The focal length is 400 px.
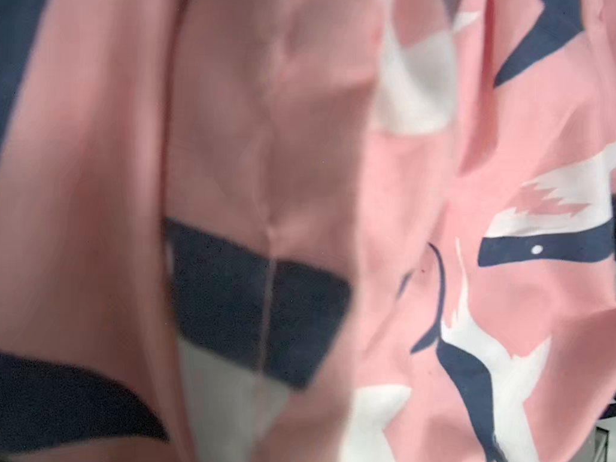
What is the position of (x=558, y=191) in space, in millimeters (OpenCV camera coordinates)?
(93, -14, 165)

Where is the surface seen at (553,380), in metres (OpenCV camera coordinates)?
(0.105, 0.061, 0.188)

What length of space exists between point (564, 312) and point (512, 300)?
0.03 metres

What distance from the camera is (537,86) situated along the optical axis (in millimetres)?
138

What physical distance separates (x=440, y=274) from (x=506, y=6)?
0.08m

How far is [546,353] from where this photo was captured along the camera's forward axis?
18.6cm

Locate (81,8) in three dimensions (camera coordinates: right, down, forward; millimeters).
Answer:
(-31, -28, 52)

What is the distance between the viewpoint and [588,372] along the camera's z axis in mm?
188

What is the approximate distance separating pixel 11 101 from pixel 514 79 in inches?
5.29

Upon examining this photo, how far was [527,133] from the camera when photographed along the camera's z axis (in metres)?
0.14

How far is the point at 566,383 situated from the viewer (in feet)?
0.62

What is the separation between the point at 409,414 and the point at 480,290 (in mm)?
54

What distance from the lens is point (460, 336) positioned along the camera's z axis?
0.16 metres

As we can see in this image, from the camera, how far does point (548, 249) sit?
0.17m

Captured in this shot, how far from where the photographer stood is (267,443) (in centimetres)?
7.0

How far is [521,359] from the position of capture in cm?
17.5

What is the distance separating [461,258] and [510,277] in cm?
2.9

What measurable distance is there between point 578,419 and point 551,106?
0.407 ft
